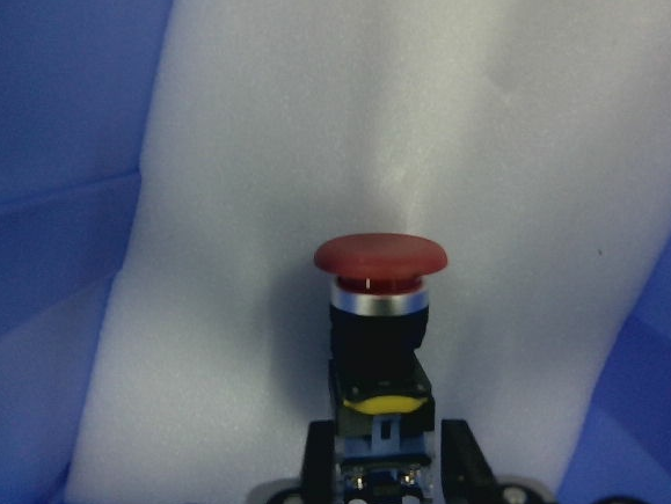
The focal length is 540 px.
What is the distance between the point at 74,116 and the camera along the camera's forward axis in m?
0.13

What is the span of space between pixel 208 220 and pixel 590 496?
0.17 metres

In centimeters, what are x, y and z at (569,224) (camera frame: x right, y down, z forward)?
(8.2, -1.0, 18.5)

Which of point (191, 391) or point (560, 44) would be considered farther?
point (191, 391)

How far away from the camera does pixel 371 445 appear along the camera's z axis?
0.506 ft

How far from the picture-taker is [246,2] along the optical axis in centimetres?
16.8

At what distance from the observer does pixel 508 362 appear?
197 millimetres

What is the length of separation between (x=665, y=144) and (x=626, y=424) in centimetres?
9.7

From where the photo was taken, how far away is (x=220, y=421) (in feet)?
0.66

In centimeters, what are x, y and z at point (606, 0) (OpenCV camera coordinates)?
(8.7, -8.0, 16.8)

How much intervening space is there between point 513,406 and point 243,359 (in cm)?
10.3

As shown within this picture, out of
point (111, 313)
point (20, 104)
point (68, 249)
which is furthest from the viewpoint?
point (111, 313)

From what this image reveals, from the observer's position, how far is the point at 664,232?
18.5 centimetres

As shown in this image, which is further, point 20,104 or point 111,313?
point 111,313

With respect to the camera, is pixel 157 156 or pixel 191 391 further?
pixel 191 391

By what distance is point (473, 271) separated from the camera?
0.19m

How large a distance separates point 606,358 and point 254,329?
5.16 inches

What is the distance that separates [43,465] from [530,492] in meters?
0.15

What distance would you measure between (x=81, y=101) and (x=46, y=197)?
2.5 cm

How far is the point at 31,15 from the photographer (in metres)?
0.10

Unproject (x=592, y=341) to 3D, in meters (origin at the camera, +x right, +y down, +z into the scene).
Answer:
(0.095, 0.033, 0.195)

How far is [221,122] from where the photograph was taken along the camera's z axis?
17.7cm

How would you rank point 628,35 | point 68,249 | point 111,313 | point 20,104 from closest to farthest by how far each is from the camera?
point 20,104 → point 68,249 → point 628,35 → point 111,313
